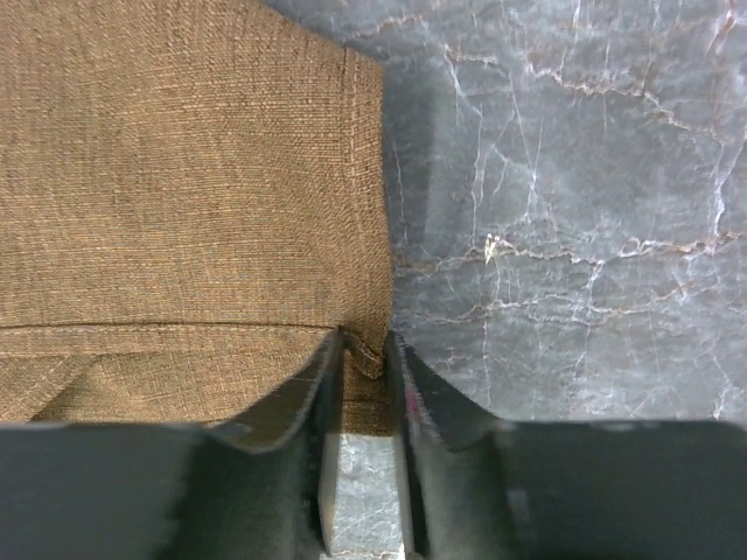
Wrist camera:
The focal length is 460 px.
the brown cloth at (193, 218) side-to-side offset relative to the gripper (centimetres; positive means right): -5
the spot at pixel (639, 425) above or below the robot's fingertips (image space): below
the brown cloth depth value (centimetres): 14
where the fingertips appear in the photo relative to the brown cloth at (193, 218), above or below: below
